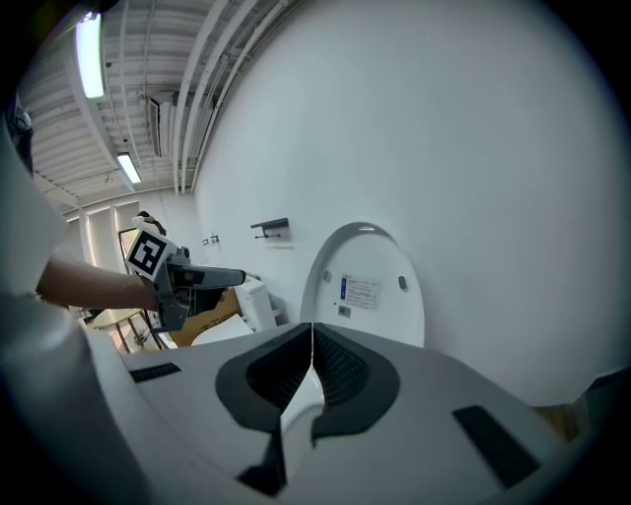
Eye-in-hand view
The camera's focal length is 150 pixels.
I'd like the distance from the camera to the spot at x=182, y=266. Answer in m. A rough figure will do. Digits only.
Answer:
0.19
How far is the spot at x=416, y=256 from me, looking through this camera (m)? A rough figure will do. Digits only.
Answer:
0.42
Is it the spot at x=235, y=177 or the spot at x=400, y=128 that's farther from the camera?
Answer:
spot at x=235, y=177
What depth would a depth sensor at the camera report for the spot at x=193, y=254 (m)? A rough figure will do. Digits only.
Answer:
3.54
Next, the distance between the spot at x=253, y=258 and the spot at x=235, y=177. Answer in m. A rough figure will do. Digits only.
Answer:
0.77
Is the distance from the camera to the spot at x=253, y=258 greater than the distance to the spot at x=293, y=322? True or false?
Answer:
True.
